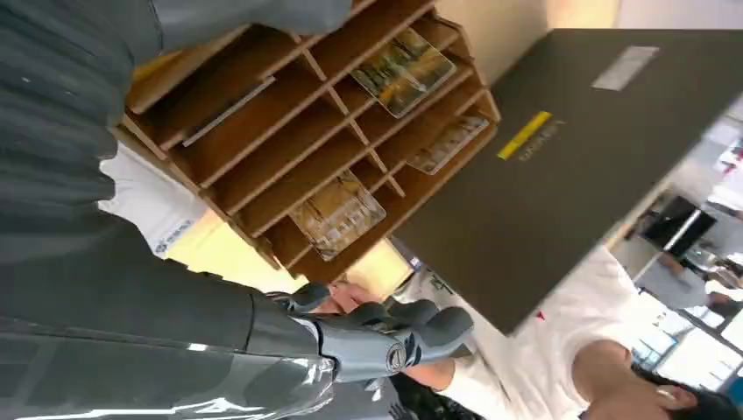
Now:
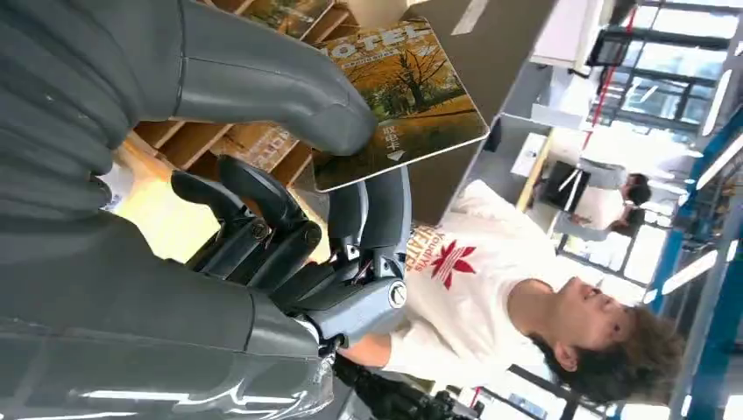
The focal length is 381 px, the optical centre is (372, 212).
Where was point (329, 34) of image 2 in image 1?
[442, 94]
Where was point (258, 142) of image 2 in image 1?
[336, 211]
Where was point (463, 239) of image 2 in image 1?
hidden
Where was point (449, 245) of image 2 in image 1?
hidden
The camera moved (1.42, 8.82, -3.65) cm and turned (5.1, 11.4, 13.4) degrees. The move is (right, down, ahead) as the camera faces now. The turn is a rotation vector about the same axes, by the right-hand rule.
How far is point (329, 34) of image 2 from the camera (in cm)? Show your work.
In image 1: (442, 94)
Lens distortion: small
Corrected for the turn = (442, 94) rotated by (-5.1, -11.4, -13.4) degrees = (341, 127)
Disparity in y = 127 − 34 = 93 px
Pixels from centre = 127 − 212 = -85 px
Depth = (focal length × move down − pixels from centre × move ahead) / disparity = (381 × 8.82 − (-85) × (-3.65)) / 93 = (3360.42 − 310.25) / 93 = 3050.17 / 93 = 32.8 cm
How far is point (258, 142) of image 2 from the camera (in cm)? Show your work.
In image 1: (336, 211)
Lens distortion: small
Corrected for the turn = (336, 211) rotated by (-5.1, -11.4, -13.4) degrees = (262, 263)
Disparity in y = 263 − 142 = 121 px
Pixels from centre = 263 − 212 = 51 px
Depth = (focal length × move down − pixels from centre × move ahead) / disparity = (381 × 8.82 − 51 × (-3.65)) / 121 = (3360.42 − (-186.15)) / 121 = 3546.57 / 121 = 29.3 cm
